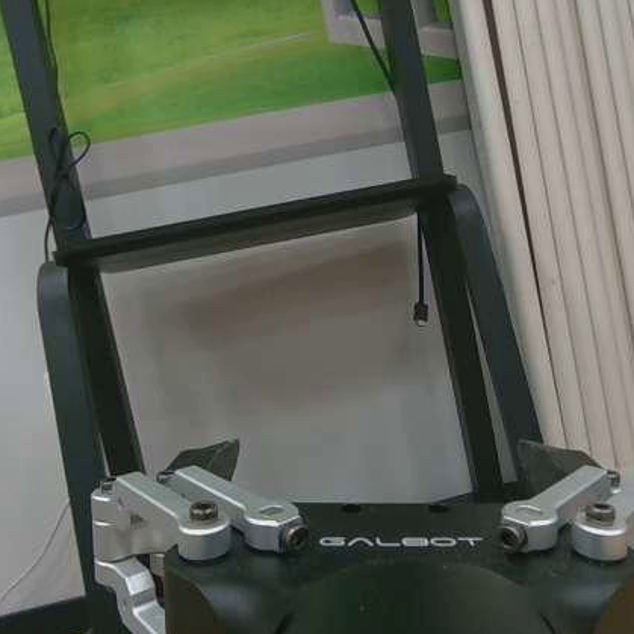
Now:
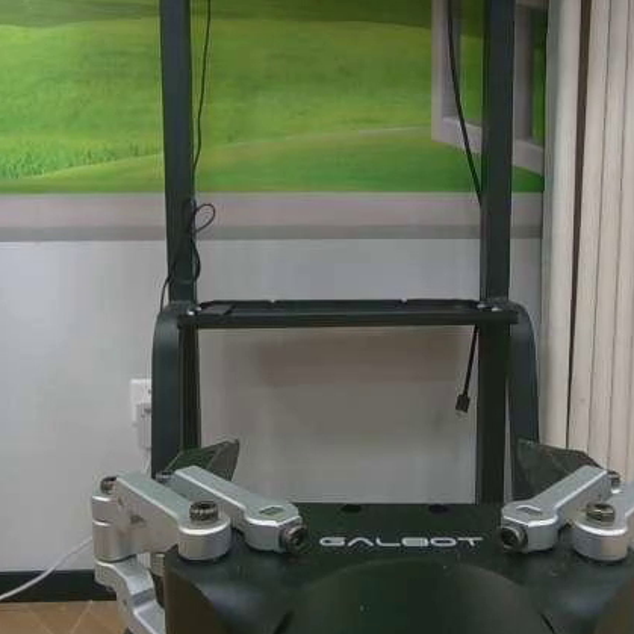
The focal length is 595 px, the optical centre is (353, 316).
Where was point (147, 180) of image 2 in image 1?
[19, 143]
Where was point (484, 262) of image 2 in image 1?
[412, 154]
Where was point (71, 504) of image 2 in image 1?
[1, 534]
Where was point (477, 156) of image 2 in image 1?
[383, 50]
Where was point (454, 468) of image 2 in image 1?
[432, 401]
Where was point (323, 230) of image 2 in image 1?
[230, 163]
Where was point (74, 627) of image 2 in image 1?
out of view
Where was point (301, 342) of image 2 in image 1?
[231, 292]
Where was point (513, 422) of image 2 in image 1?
[478, 310]
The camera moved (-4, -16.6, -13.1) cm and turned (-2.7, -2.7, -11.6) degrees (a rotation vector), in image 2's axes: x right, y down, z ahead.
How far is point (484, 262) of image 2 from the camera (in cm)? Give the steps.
In image 1: (412, 154)
Lens distortion: small
Without the rotation = (412, 154) rotated by (2.7, 2.7, 11.6) degrees = (476, 141)
Parallax in y = 141 − 262 = -121 px
Pixels from centre = 141 − 316 = -175 px
Depth = (focal length × move down − pixels from centre × move ahead) ÷ parallax = (595 × (-16.6) − (-175) × (-13.1)) ÷ (-121) = (-9877 − 2292.5) ÷ (-121) = -12169.5 ÷ (-121) = 100.6 cm
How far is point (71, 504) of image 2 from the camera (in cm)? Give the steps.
In image 1: (1, 534)
Lens distortion: small
Without the rotation = (1, 534) rotated by (2.7, 2.7, 11.6) degrees = (10, 429)
Parallax in y = 429 − 504 = -75 px
Pixels from centre = 429 − 316 = 113 px
Depth = (focal length × move down − pixels from centre × move ahead) ÷ parallax = (595 × (-16.6) − 113 × (-13.1)) ÷ (-75) = (-9877 − (-1480.3)) ÷ (-75) = -8396.7 ÷ (-75) = 112.0 cm
